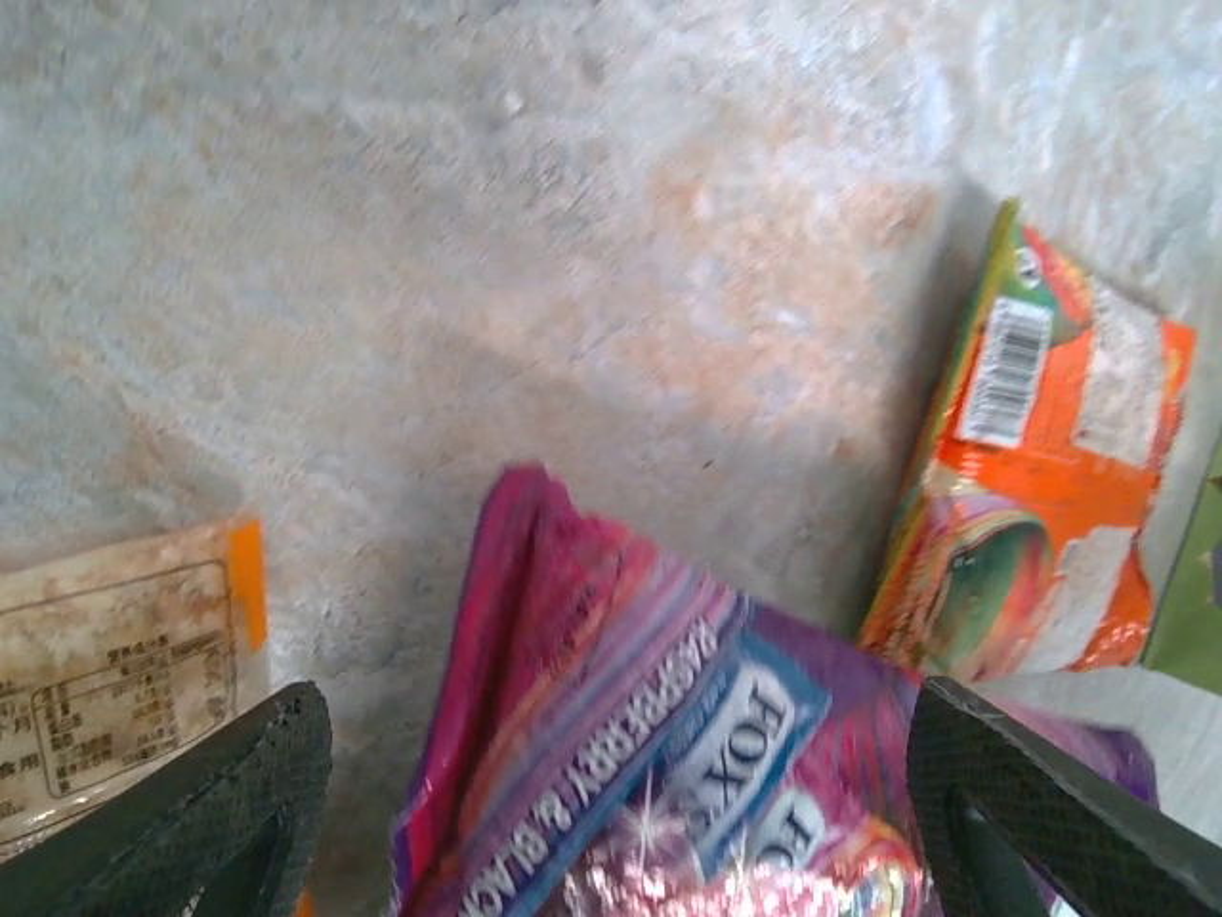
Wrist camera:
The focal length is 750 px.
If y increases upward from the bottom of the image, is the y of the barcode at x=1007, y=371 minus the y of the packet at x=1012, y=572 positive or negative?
Positive.

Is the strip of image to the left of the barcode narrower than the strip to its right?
No.

